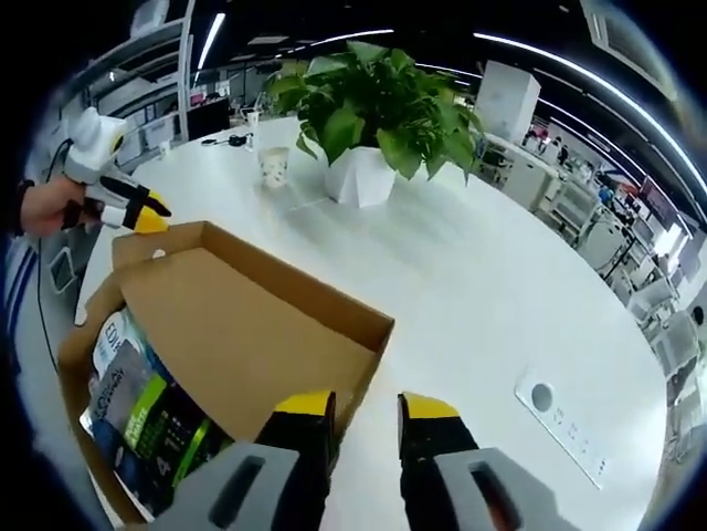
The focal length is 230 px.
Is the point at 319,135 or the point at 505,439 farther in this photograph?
the point at 319,135

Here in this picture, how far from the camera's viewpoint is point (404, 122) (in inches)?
11.43

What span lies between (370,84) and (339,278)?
286mm

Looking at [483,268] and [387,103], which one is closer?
[387,103]

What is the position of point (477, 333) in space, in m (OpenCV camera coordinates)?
(0.146, 0.063, 0.275)

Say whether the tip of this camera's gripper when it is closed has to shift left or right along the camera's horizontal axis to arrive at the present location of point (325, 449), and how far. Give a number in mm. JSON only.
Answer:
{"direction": "left", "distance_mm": 25}

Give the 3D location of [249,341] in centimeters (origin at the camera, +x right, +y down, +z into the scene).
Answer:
(-9.8, 4.7, 17.5)

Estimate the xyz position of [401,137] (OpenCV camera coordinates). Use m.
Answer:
(0.049, -0.201, 0.269)

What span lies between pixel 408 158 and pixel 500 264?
0.254 metres

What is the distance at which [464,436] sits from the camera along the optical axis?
66 millimetres

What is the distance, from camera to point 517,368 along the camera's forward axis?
245 mm

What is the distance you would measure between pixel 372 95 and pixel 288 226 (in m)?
0.248

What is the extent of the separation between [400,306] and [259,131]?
1.102 meters

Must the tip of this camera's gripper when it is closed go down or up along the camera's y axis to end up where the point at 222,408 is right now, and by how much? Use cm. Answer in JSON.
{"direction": "down", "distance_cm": 2.1}

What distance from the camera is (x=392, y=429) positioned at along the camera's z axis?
0.623 feet

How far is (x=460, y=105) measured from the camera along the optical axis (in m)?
0.258

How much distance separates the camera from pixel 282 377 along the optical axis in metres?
0.157

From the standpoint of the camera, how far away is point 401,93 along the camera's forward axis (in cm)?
24.9

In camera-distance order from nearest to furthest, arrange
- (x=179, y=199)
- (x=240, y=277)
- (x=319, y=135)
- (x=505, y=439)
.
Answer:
(x=505, y=439), (x=240, y=277), (x=319, y=135), (x=179, y=199)

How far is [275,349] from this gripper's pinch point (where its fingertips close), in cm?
10.2

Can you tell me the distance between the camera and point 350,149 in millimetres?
320

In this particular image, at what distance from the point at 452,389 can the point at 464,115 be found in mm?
383

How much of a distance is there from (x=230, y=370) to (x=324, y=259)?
0.693 feet

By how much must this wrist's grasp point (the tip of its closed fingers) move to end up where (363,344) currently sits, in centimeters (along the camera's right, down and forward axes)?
(-1.3, 0.3, 9.8)

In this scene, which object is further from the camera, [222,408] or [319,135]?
[319,135]

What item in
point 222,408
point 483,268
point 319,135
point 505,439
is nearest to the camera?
point 222,408

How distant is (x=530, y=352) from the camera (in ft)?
0.863
